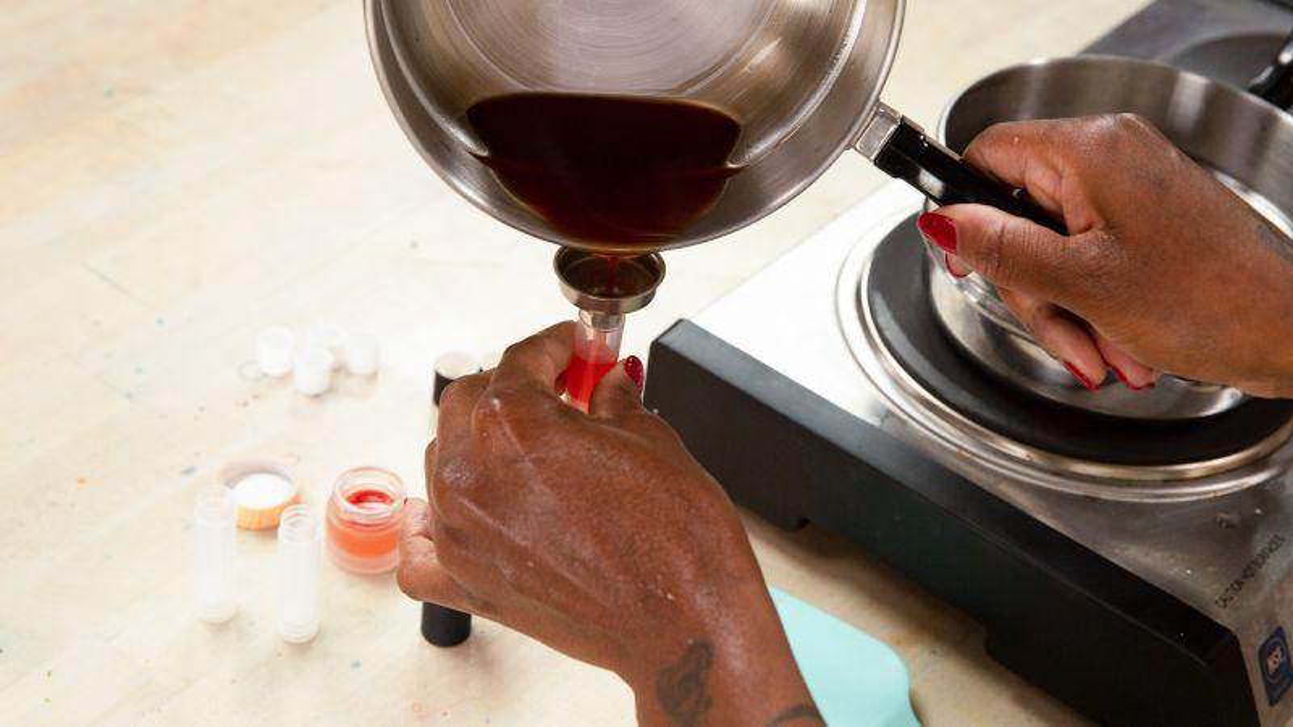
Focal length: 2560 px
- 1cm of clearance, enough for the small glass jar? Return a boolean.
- False
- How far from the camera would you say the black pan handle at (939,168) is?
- 81cm.
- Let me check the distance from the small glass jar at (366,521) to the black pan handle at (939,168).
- 22cm.
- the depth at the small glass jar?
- 86cm.
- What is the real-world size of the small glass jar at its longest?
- 4cm.
